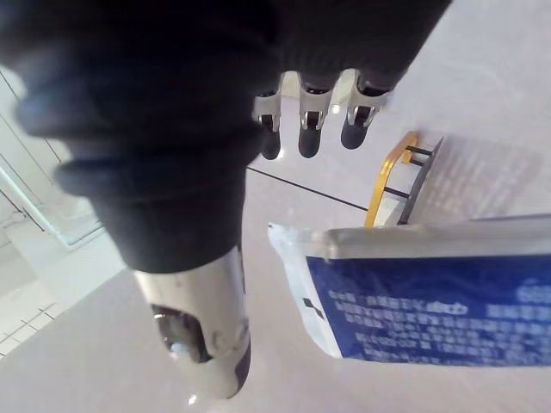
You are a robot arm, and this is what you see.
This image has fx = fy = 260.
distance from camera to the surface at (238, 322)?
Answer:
84 mm.
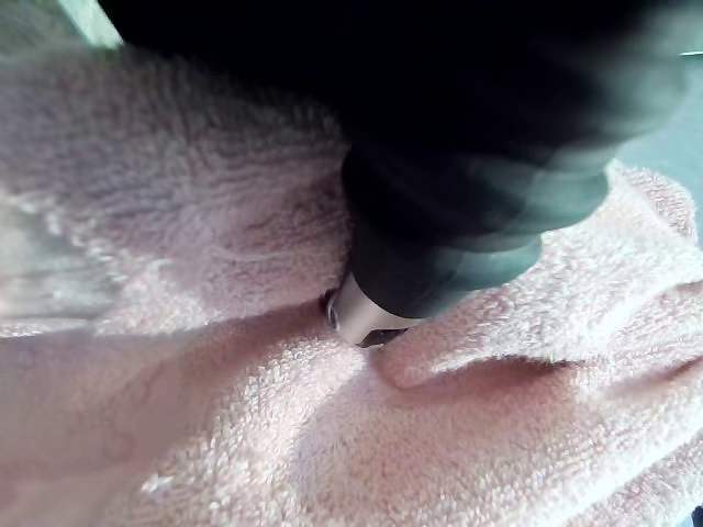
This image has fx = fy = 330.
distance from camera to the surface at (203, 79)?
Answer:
77 mm.
